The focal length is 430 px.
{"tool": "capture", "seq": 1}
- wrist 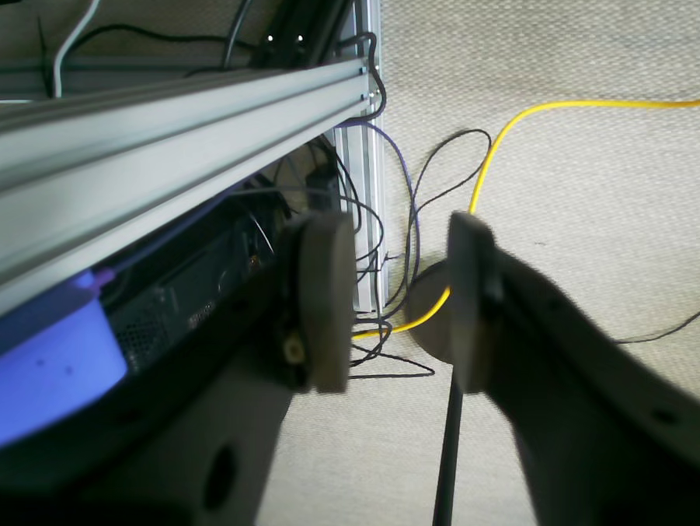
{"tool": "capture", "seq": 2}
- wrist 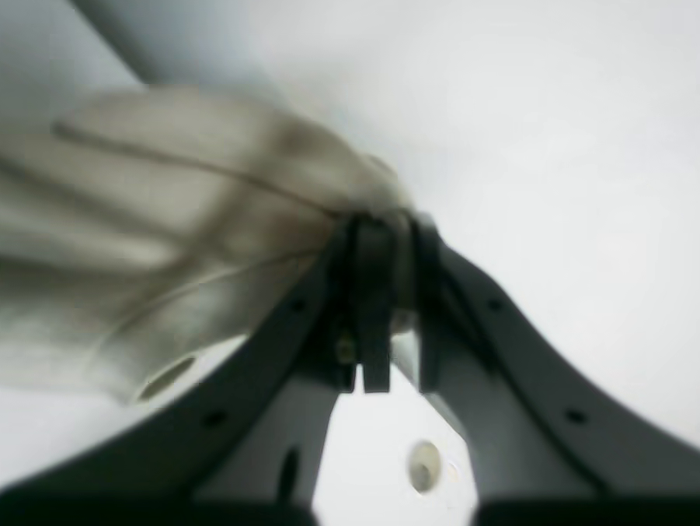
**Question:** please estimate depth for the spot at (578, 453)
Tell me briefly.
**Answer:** Approximately 4.9cm.

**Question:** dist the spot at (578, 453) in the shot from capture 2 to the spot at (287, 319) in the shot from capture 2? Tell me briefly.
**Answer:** About 5.3cm apart.

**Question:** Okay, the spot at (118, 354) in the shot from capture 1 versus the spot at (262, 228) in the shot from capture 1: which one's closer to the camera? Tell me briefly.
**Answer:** The spot at (118, 354) in the shot from capture 1 sits closer.

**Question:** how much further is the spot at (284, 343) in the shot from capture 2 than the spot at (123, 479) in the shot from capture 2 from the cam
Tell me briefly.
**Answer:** 2.6cm farther.

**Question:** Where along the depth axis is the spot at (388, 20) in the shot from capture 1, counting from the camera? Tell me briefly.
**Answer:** The depth is 57.1cm.

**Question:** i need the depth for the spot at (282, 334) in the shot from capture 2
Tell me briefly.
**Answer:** I'd estimate 7.9cm.

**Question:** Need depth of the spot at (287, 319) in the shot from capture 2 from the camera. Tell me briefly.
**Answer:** That's 8.3cm.

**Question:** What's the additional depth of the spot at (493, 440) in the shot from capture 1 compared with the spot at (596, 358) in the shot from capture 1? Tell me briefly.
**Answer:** Something like 82.0cm.

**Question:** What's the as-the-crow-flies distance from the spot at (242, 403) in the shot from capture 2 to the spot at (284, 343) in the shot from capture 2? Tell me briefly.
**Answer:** Best guess: 1.5cm.

